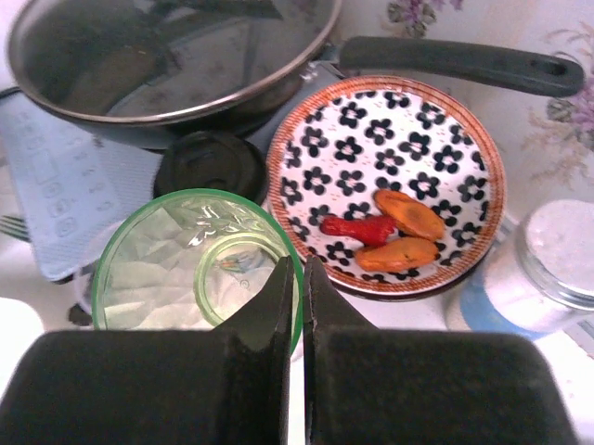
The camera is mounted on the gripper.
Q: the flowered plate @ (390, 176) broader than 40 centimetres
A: No
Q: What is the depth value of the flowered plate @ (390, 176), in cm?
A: 33.7 centimetres
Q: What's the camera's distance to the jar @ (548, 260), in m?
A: 0.174 metres
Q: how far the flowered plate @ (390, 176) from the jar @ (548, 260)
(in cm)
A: 17.8 centimetres
